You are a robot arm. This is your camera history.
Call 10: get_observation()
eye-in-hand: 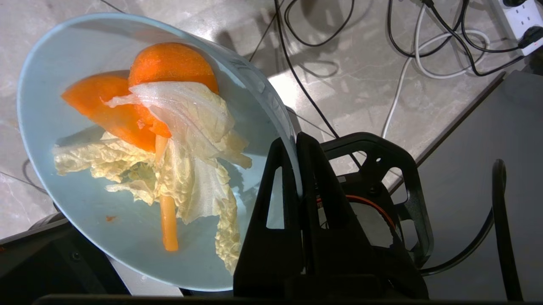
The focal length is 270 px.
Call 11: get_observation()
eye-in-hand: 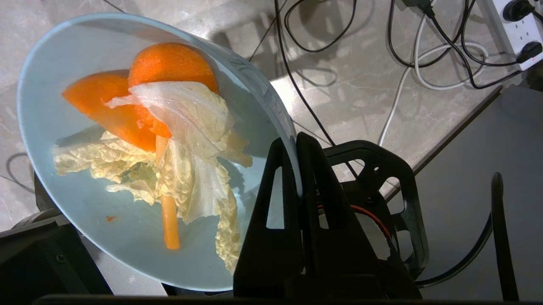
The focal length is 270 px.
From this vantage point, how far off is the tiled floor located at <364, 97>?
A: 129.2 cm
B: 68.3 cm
B: 68.3 cm
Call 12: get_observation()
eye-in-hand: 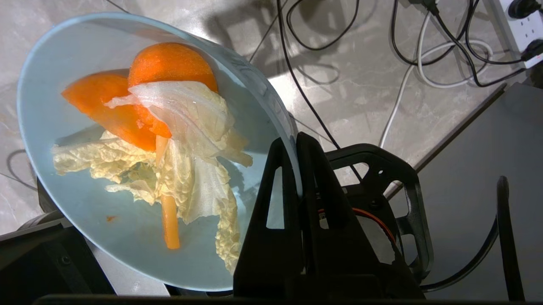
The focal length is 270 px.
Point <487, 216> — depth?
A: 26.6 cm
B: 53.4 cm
B: 53.4 cm
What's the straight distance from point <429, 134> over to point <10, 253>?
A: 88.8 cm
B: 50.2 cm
A: 88.8 cm
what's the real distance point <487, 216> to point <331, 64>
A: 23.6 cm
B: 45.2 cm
B: 45.2 cm
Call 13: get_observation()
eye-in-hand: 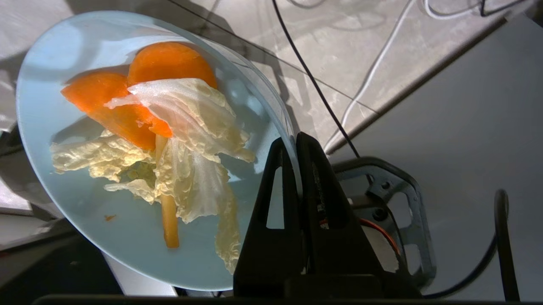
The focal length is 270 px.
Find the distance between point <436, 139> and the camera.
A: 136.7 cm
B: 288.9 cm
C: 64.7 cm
C: 64.7 cm
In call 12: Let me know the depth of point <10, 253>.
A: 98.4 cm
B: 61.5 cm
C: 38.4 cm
C: 38.4 cm
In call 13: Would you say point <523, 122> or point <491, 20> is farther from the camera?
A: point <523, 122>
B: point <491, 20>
B: point <491, 20>
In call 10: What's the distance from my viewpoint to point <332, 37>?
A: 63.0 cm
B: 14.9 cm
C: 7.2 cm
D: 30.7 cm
A: 63.0 cm
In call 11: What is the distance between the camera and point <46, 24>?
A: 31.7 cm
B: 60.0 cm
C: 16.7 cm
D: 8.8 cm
B: 60.0 cm
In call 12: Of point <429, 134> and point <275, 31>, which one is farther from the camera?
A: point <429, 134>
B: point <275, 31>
A: point <429, 134>
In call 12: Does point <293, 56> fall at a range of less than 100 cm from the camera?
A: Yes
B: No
A: Yes
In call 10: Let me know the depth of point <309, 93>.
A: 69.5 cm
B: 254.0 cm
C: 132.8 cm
A: 69.5 cm
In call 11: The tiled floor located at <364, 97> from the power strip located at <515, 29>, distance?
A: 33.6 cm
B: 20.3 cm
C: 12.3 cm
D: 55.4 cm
A: 33.6 cm
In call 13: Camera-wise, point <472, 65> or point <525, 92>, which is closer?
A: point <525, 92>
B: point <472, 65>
A: point <525, 92>
